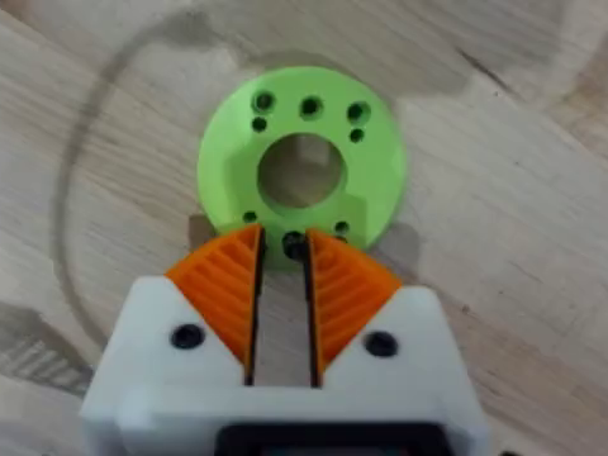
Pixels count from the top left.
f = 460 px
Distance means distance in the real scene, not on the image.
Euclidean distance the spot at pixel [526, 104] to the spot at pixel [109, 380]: 20 centimeters
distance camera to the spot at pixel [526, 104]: 21 centimeters
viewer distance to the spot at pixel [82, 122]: 20 centimeters
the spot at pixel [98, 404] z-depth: 12 centimeters
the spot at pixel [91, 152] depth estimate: 20 centimeters
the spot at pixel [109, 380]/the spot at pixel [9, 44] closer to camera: The spot at pixel [109, 380]
